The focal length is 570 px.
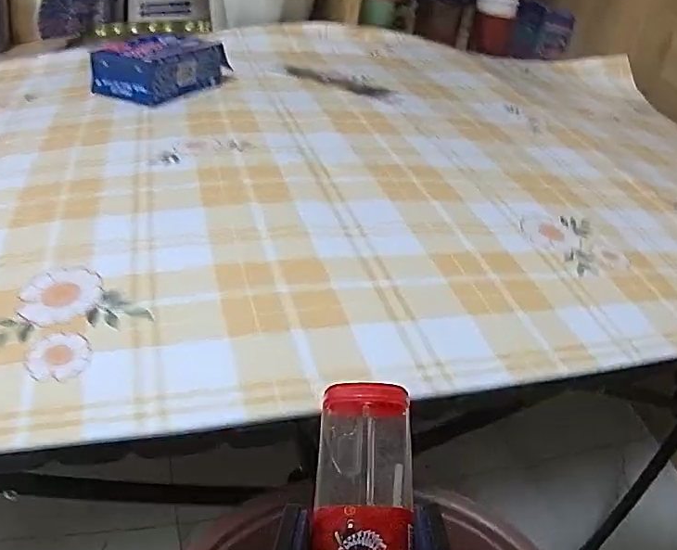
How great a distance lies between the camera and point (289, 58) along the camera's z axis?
582 millimetres

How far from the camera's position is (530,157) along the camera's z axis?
43.3 cm

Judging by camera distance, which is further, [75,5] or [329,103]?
[75,5]

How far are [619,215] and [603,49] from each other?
23.14 inches

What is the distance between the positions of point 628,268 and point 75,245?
305 mm

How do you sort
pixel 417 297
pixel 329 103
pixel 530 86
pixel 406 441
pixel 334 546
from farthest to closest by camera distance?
pixel 530 86 → pixel 329 103 → pixel 417 297 → pixel 406 441 → pixel 334 546

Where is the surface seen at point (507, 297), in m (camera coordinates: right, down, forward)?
(0.081, 0.009, 0.266)

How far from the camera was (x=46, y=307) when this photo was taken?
219 millimetres

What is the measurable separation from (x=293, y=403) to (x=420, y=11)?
759 mm

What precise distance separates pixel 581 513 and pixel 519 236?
60.0cm

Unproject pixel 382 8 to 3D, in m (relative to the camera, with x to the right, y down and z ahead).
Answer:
(0.056, -0.367, 0.721)

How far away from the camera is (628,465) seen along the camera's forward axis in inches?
31.88

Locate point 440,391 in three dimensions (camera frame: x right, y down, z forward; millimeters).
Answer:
(38, 43, 208)

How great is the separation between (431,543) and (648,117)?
2.540 ft

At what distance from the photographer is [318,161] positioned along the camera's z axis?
362 mm

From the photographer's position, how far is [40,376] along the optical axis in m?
0.188

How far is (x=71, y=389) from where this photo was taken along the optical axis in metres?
0.185

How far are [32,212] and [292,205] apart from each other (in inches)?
5.64

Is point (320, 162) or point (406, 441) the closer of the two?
point (406, 441)

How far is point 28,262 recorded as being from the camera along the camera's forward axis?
0.797ft

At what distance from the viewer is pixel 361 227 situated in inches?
11.70

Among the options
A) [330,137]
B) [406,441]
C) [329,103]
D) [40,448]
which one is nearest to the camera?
[406,441]

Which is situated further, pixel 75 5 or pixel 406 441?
pixel 75 5
